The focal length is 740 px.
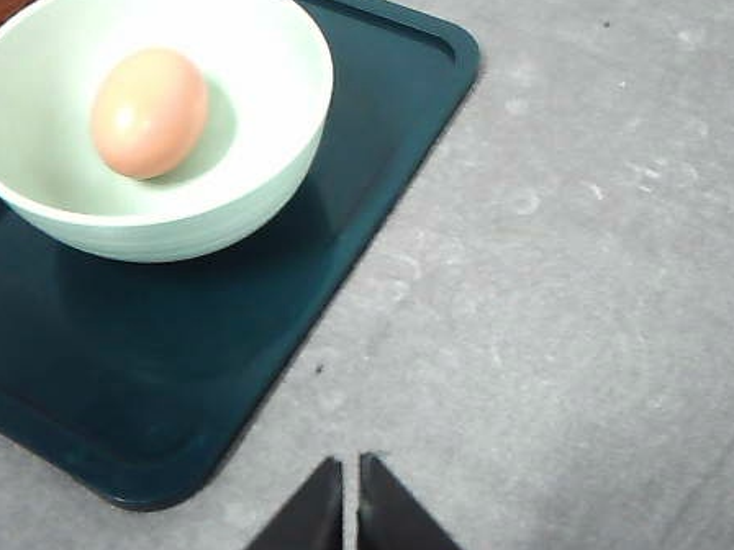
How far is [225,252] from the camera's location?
0.982 feet

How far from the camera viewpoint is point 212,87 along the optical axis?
1.047ft

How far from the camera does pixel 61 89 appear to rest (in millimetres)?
296

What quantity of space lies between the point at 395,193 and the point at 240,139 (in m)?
0.07

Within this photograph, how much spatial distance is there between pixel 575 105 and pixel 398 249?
117mm

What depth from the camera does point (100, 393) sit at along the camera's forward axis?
0.26 meters

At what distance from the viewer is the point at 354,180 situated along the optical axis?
0.32 m

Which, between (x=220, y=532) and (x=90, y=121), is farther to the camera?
(x=90, y=121)

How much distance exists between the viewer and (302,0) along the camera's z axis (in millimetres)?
387

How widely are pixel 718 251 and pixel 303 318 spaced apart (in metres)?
0.17

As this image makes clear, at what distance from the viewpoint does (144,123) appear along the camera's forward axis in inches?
11.24

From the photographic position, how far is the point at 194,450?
0.25 metres

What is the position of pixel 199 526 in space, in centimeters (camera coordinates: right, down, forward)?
(-5.6, 8.4, 24.3)

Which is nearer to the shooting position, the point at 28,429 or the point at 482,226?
the point at 28,429

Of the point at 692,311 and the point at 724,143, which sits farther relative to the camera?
the point at 724,143

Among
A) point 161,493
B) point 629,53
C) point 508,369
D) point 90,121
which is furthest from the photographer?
point 629,53

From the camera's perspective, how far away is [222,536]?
0.24 metres

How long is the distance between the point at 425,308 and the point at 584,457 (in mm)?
79

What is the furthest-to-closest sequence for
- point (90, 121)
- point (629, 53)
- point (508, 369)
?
point (629, 53)
point (90, 121)
point (508, 369)

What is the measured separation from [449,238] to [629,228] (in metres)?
0.07

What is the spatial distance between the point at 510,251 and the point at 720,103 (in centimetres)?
13.5

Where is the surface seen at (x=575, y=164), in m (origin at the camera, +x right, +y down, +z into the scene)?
(0.092, -0.049, 0.332)

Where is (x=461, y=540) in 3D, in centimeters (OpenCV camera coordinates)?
(3.1, 8.7, 24.2)
